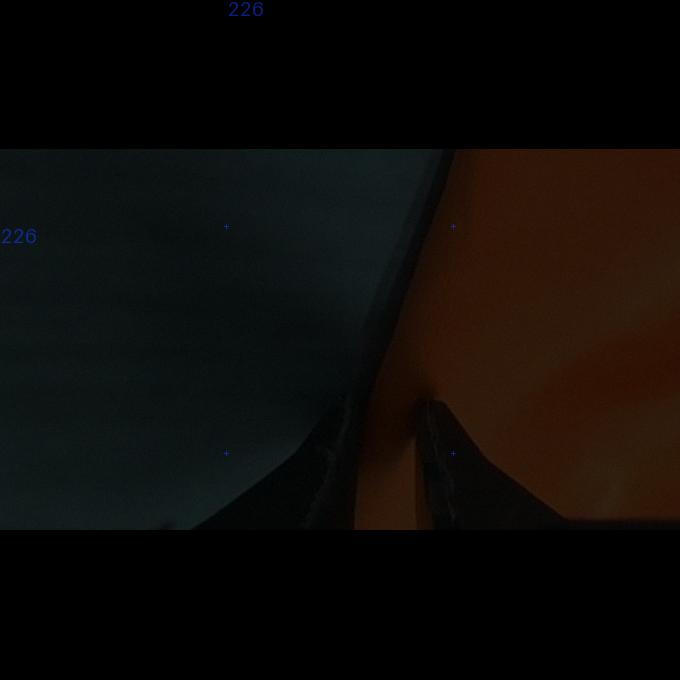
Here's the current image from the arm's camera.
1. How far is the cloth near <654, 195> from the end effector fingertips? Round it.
Around 7 cm, I'd say.
